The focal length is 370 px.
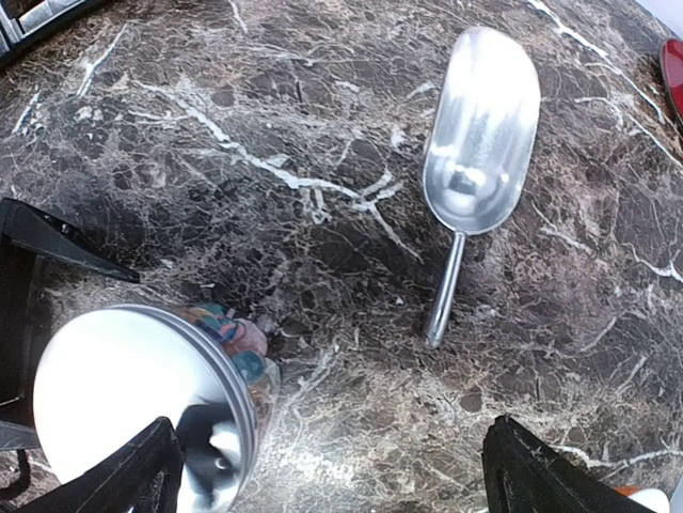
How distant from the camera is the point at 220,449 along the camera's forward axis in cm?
9.7

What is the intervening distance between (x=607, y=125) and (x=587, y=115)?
0.076 feet

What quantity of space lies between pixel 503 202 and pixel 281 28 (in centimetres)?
18.8

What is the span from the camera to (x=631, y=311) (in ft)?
0.70

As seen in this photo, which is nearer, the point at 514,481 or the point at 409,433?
the point at 514,481

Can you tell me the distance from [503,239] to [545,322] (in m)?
0.06

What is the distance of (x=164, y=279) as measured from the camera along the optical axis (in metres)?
0.20

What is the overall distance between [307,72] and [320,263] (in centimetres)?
12.6

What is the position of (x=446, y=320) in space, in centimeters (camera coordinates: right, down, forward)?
(6.2, 3.4, 18.9)

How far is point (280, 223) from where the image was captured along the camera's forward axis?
0.21 meters

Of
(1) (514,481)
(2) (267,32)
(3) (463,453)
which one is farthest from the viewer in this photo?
(2) (267,32)

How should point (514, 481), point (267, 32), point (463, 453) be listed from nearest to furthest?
point (514, 481) → point (463, 453) → point (267, 32)

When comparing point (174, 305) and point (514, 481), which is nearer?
point (514, 481)

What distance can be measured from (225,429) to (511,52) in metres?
0.22

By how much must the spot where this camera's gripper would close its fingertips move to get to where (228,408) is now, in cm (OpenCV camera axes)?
(-3.1, -0.7, 0.6)

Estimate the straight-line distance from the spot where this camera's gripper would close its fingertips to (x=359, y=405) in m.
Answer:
0.11

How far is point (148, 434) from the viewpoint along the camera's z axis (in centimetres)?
8.0

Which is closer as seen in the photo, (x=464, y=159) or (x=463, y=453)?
(x=464, y=159)

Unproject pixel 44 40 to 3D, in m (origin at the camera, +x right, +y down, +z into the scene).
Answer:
(-0.258, -0.195, 0.217)

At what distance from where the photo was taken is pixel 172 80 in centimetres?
21.6

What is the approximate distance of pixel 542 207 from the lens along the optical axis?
0.22 meters

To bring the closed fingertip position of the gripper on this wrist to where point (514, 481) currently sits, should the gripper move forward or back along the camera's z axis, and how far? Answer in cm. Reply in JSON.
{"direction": "back", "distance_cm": 1.7}

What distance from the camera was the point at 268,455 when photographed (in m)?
0.20

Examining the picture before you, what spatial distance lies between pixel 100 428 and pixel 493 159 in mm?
215

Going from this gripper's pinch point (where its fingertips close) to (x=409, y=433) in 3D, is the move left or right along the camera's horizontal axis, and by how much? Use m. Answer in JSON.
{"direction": "right", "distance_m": 0.046}

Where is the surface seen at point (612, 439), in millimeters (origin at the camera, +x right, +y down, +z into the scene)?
(219, 142, 202)

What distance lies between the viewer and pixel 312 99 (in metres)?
0.22
